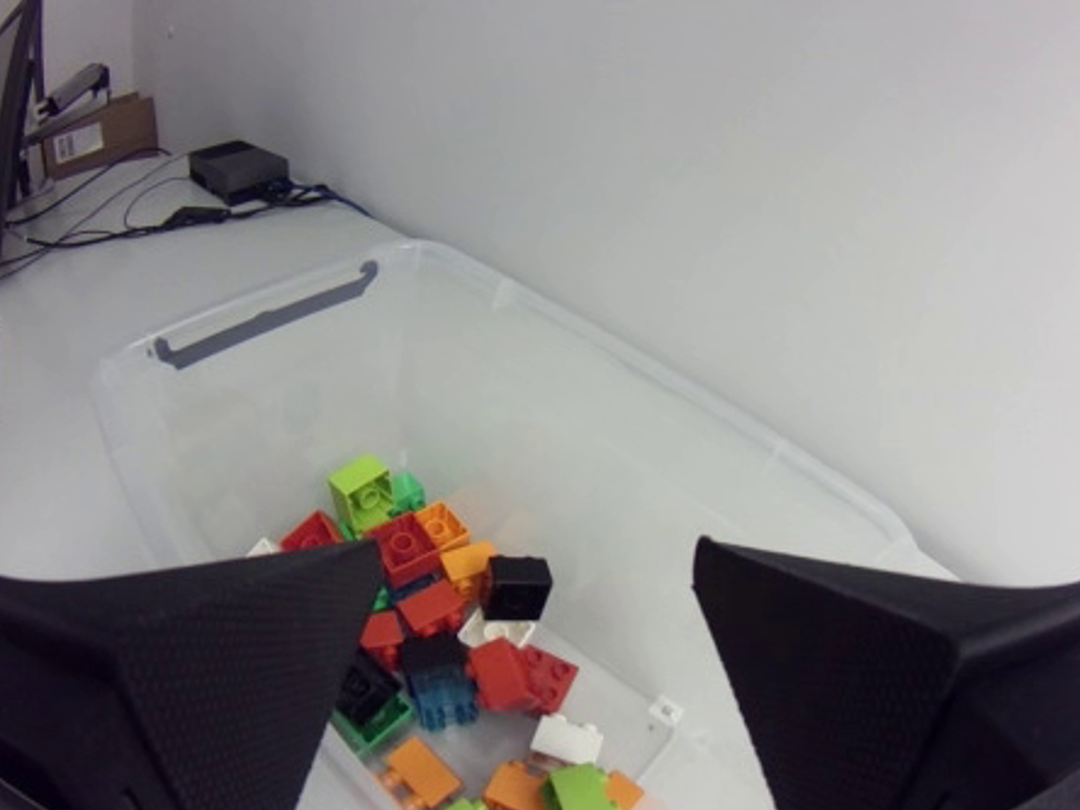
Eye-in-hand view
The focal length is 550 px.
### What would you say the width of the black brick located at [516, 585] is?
Around 0.032 metres.

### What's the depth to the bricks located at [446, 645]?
Around 0.256 metres.

